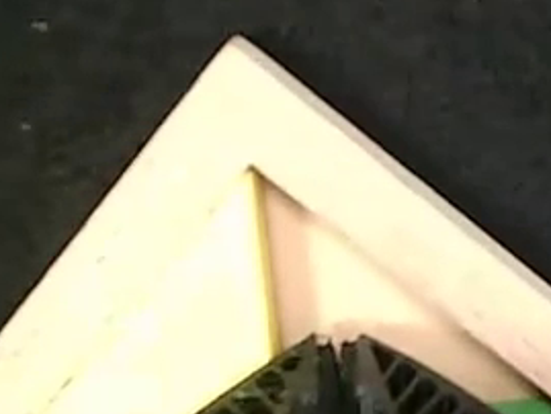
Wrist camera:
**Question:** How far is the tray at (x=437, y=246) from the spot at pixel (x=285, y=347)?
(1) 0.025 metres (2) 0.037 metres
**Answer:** 1

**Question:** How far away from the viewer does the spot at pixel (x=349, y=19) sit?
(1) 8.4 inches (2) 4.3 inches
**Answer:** 2

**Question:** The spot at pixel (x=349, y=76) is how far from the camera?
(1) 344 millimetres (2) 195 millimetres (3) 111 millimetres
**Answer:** 3

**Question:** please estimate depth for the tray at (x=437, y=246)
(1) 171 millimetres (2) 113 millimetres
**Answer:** 2

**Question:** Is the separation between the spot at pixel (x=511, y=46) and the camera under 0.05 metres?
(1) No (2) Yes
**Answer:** 1

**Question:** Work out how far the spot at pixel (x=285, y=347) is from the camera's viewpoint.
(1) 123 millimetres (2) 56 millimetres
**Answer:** 1

